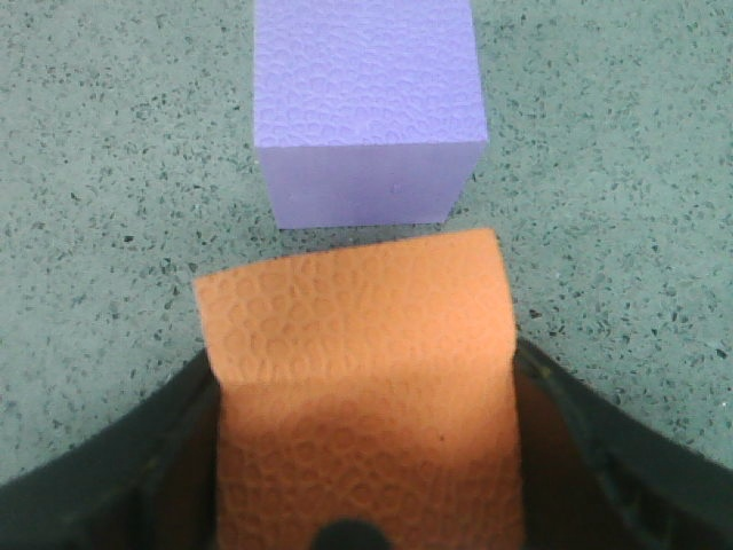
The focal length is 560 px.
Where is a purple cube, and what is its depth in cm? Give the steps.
Location: (372, 136)
Endpoints: (254, 114), (483, 114)
Span in pixels = 483 - 254 = 229 px
Physical span ≈ 5.9 cm
Distance from the camera = focal length × physical span / span in pixels = 560 × 5.9 / 229 = 14.4 cm
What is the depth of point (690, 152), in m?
0.215
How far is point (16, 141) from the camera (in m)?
0.202
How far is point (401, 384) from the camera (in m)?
0.098
